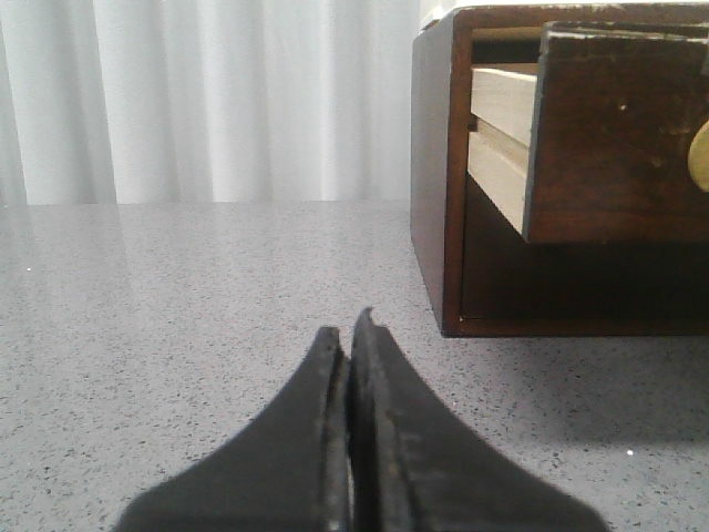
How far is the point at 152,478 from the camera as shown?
9.77 inches

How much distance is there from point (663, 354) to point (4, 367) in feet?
1.367

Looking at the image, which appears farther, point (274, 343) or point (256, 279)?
point (256, 279)

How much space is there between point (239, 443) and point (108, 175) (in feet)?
2.642

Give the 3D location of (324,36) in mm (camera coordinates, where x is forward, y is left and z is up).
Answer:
(730, 42, 275)

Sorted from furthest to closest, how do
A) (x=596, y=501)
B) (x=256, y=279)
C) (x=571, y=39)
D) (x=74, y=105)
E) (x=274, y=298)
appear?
(x=74, y=105)
(x=256, y=279)
(x=274, y=298)
(x=596, y=501)
(x=571, y=39)

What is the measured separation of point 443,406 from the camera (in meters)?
0.085

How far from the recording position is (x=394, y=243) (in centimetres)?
58.5

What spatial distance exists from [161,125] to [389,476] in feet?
2.513

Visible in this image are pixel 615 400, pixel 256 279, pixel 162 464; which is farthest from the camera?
pixel 256 279

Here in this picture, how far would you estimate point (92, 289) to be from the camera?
472mm

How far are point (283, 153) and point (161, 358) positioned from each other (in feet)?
1.538

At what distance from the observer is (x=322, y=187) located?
79.4 cm

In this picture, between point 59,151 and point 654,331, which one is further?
point 59,151

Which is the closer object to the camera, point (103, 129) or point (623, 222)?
point (623, 222)

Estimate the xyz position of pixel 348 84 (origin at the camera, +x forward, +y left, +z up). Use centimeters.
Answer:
(74.8, 1.0, 21.5)

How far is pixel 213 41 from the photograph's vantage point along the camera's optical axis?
728mm

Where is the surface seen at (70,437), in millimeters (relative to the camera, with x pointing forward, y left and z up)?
(278, 145, -99)

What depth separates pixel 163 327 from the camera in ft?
1.305

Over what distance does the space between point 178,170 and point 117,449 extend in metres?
0.570

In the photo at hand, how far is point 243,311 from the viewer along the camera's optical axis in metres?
0.420

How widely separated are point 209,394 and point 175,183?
53.5 cm

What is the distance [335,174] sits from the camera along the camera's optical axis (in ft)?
2.585
